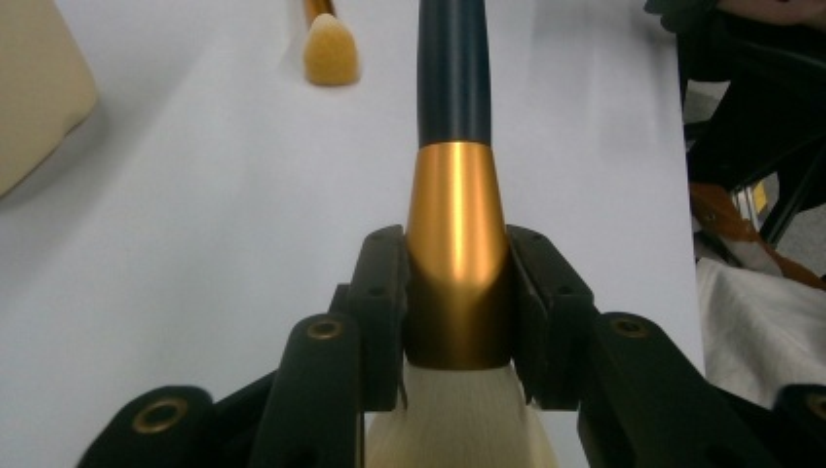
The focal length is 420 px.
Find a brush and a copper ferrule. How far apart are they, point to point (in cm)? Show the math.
Brush: pixel (332, 53), depth ≈ 22.6 cm
Copper ferrule: pixel (456, 326), depth ≈ 7.7 cm
Gap across the image ≈ 12.5 cm
Depth gap = 22.6 - 7.7 = 14.9 cm
Straight-line distance = √(gap across the image² + depth gap²) = √(12.5² + 14.9²) = 19.4 cm
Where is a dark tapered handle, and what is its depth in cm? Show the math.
Pixel: (454, 71)
Edges: (419, 74), (488, 74)
Span in the image = 488 - 419 = 69 px
Physical span ≈ 1.3 cm
Depth = focal length × physical span / span in the image = 420 × 1.3 / 69 = 7.9 cm
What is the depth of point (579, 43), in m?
0.323
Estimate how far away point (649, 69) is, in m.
0.331
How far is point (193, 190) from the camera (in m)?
0.192
